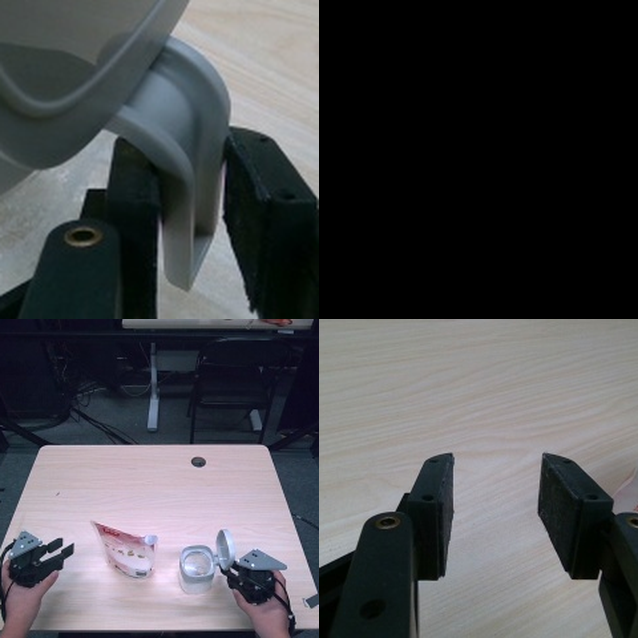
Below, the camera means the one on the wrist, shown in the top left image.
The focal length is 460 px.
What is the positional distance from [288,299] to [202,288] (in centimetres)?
7.6

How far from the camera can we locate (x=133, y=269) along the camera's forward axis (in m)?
0.078

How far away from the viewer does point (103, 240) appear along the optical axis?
2.76 inches

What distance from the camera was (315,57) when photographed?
21.4cm

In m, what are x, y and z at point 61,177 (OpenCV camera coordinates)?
(-0.037, 0.007, 0.175)

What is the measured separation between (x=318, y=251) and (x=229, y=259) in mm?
90

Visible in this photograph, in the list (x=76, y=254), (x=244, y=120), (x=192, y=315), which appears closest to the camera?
(x=76, y=254)

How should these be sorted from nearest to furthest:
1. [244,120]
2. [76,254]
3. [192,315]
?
[76,254] → [192,315] → [244,120]

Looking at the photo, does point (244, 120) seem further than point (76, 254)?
Yes

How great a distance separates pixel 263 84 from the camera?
203mm

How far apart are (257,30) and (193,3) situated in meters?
0.036

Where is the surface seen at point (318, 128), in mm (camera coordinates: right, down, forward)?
(66, -13, 191)

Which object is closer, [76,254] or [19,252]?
[76,254]

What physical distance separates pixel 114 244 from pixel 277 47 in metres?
0.174

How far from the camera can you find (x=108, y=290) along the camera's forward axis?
0.060 meters

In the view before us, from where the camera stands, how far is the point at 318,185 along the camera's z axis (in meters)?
0.176

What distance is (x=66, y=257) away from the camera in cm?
6.6

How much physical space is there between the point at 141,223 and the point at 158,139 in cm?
1.8

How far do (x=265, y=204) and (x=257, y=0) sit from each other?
18.6 centimetres

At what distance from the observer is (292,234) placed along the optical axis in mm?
77

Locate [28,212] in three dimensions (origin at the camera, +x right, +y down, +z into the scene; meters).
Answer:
(-0.048, 0.019, 0.166)

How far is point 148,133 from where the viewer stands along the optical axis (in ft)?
0.282
